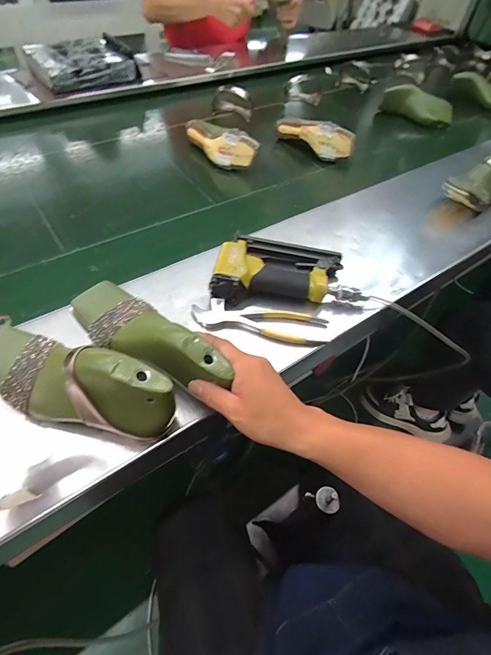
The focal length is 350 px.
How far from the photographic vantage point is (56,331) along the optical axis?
18.61 inches

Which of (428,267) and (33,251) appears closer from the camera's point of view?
(33,251)

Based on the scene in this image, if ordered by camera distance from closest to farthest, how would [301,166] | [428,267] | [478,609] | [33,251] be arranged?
[478,609] < [33,251] < [428,267] < [301,166]

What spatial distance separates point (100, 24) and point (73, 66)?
1254 millimetres

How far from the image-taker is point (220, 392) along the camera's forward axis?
1.210 ft

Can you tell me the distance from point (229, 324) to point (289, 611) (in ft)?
1.291

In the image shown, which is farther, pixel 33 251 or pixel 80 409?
pixel 33 251

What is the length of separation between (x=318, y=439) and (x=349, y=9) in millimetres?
2481

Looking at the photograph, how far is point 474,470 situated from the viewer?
1.094ft

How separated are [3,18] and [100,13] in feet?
1.417

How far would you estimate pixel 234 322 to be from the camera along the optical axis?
0.500 meters

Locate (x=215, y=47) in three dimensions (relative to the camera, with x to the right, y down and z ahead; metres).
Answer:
(-0.123, -1.137, 1.428)

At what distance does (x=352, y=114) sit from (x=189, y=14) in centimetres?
67.4

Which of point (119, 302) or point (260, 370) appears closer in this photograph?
point (260, 370)

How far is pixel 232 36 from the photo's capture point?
134.6cm

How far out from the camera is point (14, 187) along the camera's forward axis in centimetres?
71.6

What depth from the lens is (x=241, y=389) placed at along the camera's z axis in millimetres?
355

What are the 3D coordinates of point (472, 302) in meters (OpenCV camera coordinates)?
(0.527, -0.059, 0.816)

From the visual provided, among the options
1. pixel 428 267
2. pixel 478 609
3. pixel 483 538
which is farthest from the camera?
pixel 428 267

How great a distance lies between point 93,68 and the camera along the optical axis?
37.03 inches

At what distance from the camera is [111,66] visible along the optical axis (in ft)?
3.156

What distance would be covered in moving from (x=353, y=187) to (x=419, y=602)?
2.891 feet

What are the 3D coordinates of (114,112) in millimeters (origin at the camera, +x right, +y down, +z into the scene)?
(-427, -698, 1145)
